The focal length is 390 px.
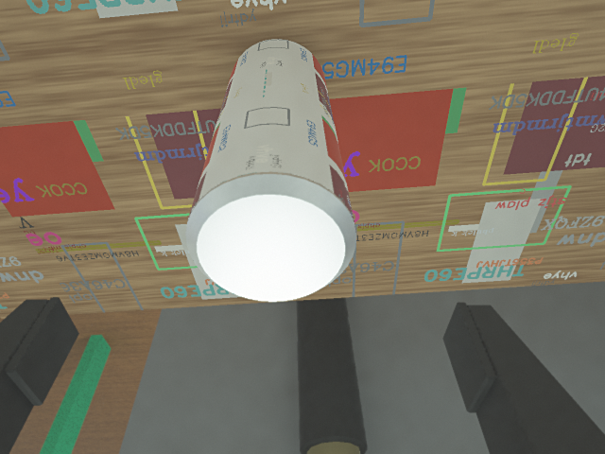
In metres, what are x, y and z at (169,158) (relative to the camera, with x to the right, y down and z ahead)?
(-0.085, -0.044, 0.249)

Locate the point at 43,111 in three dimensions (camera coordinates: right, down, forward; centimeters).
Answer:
(-15.2, -6.8, 22.5)

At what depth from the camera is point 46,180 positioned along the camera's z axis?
0.26m

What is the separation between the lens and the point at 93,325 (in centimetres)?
187.1

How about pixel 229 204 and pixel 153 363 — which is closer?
pixel 229 204

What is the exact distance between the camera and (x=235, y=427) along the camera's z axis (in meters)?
0.58

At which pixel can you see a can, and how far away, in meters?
(273, 182), 0.106 meters

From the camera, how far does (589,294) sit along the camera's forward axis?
0.72 m

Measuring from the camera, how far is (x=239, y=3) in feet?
0.64

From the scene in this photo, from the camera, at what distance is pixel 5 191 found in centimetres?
26.1

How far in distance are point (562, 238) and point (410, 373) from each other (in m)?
0.39

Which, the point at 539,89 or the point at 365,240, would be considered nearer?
the point at 539,89

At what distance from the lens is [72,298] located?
33.5 cm

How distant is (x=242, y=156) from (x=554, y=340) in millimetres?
719

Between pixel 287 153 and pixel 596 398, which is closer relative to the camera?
pixel 287 153

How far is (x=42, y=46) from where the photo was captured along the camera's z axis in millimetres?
203

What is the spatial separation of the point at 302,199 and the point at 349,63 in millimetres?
137

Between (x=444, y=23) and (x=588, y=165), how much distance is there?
145mm
